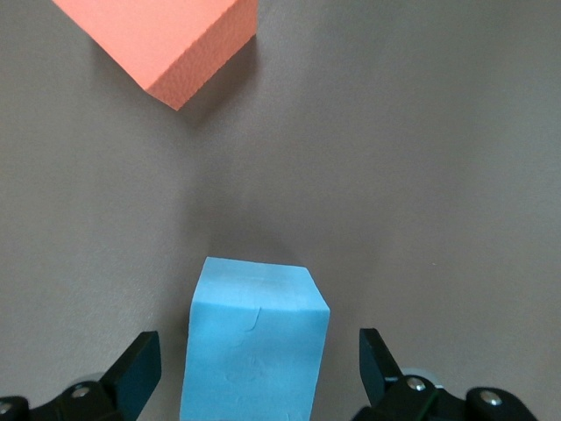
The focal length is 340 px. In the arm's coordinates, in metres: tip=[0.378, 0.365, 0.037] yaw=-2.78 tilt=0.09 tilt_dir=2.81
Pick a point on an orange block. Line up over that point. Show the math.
Orange block: pixel (170, 44)
Where the gripper would land: (260, 335)
Error right in the image ≈ -0.029 m
Error up in the image ≈ 0.126 m
Image right, in the arm's axes = (cos(yaw), sin(yaw)) = (cos(-2.78), sin(-2.78)) = (-0.935, -0.354)
Image up, in the arm's axes = (-sin(yaw), cos(yaw)) = (0.354, -0.935)
Move = error right × image right + error up × image up = -0.029 × (-0.935, -0.354) + 0.126 × (0.354, -0.935) = (0.072, -0.108) m
New position = tip + move = (0.378, 0.365) + (0.072, -0.108) = (0.450, 0.257) m
Length of the move = √(0.072² + (-0.108)²) = 0.130 m
Lined up before moving (within 0.02 m)? 0.130 ≥ 0.02, so no
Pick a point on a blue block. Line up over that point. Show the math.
Blue block: pixel (259, 315)
Where the gripper would land: (260, 335)
Error right in the image ≈ 0.000 m
Error up in the image ≈ 0.022 m
Image right, in the arm's axes = (cos(yaw), sin(yaw)) = (cos(-2.78), sin(-2.78)) = (-0.935, -0.354)
Image up, in the arm's axes = (-sin(yaw), cos(yaw)) = (0.354, -0.935)
Move = error right × image right + error up × image up = 0.000 × (-0.935, -0.354) + 0.022 × (0.354, -0.935) = (0.008, -0.021) m
New position = tip + move = (0.378, 0.365) + (0.008, -0.021) = (0.386, 0.344) m
Length of the move = √(0.008² + (-0.021)²) = 0.022 m
Lined up before moving (within 0.02 m)? 0.022 ≥ 0.02, so no
